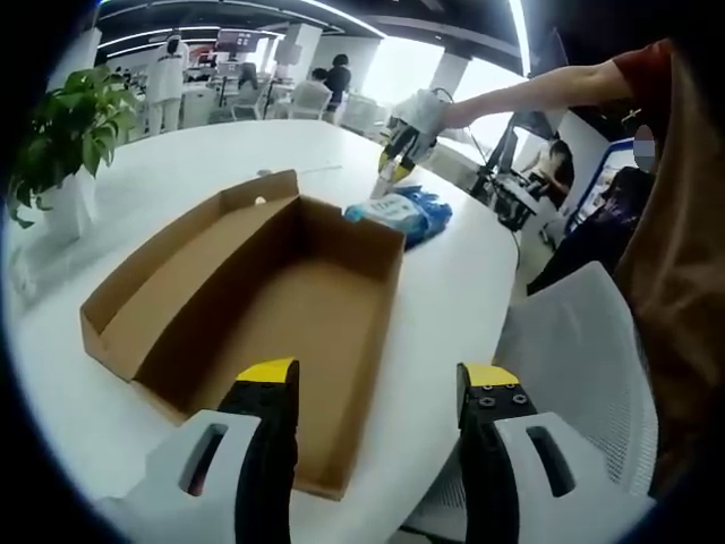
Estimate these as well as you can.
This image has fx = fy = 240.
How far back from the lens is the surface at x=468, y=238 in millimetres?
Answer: Roughly 589 mm
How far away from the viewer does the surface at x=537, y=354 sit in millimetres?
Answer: Roughly 287 mm
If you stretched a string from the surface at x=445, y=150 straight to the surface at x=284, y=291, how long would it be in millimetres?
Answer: Roughly 2380 mm
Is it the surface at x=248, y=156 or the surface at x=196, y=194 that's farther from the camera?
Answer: The surface at x=248, y=156
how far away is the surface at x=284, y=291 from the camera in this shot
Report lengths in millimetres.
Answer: Roughly 288 mm
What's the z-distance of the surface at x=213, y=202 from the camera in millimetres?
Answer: Roughly 312 mm
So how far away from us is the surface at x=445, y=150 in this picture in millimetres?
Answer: Roughly 2174 mm
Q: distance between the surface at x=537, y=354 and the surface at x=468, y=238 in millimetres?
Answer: Roughly 365 mm
